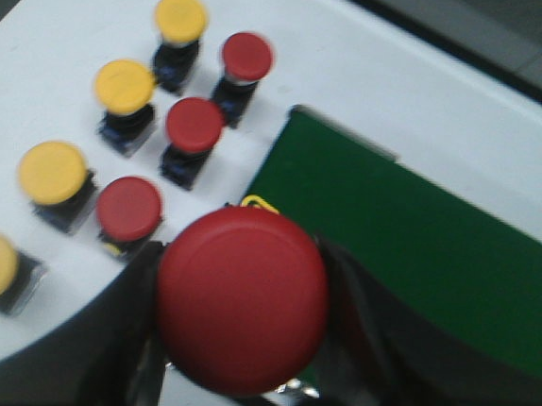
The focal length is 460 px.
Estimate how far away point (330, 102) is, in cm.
40.9
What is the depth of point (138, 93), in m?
0.30
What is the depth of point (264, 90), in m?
0.40
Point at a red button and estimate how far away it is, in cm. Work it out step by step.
Pixel: (243, 287)
Endpoints: (243, 207), (243, 395)
Size in the image = 395 - 207 = 188 px
True size ≈ 3.9 cm
Depth = focal length * true size / size in the image = 460 * 3.9 / 188 = 9.5 cm
